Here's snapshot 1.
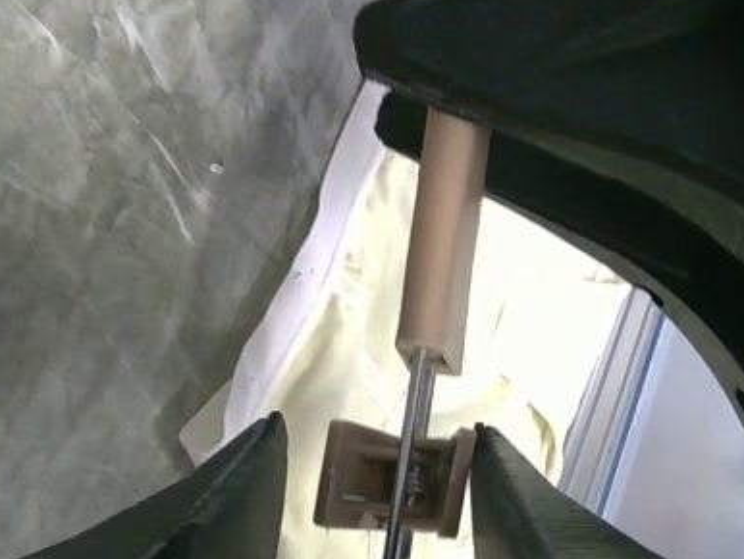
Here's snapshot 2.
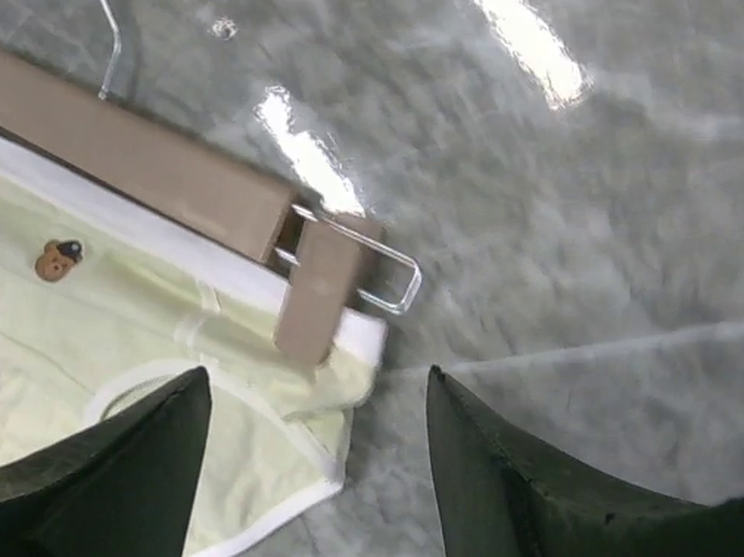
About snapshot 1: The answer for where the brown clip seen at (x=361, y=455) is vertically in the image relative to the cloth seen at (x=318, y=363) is down.
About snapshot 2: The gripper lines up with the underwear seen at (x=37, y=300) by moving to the left.
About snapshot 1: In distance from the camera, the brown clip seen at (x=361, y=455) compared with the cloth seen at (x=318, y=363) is closer.
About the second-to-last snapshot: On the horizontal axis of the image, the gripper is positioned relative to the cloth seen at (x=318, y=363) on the right.
